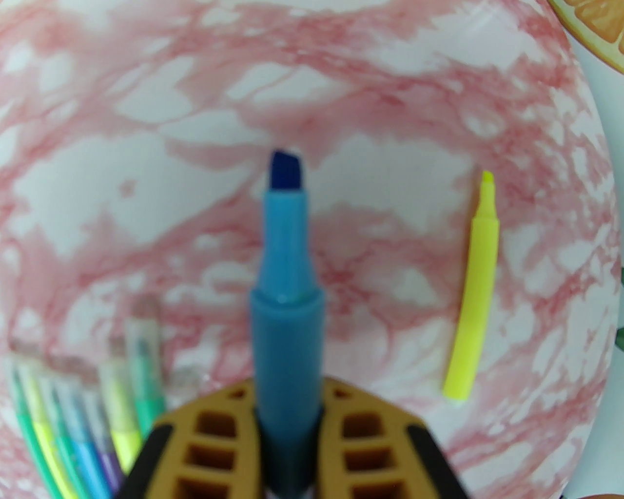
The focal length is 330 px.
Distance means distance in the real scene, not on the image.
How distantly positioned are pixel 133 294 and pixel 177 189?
0.166 feet

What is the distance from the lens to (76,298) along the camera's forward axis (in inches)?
5.02

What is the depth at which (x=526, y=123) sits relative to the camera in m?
0.158

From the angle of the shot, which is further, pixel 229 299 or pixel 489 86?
pixel 489 86

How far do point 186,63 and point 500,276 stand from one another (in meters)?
0.199

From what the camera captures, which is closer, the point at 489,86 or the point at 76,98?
the point at 76,98

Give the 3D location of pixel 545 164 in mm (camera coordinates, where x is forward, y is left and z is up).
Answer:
(158, -167, 47)

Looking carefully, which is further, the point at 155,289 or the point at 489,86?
the point at 489,86

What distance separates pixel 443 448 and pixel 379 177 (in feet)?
0.522

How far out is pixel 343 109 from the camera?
14.5cm

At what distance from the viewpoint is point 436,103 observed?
0.151 metres

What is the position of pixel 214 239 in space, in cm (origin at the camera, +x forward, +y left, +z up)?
(13.6, 3.3, -0.1)

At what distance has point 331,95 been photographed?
0.474 ft

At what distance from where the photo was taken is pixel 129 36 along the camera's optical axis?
0.136 m

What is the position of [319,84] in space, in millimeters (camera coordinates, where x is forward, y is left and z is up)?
(144, -13, 73)

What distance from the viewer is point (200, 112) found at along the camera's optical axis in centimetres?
13.8

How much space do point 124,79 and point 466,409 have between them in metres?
0.258

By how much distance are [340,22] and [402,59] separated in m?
0.040

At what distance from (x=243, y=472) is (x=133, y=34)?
7.72 inches

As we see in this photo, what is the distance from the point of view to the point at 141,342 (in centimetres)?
12.6

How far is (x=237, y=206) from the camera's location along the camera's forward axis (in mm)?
137
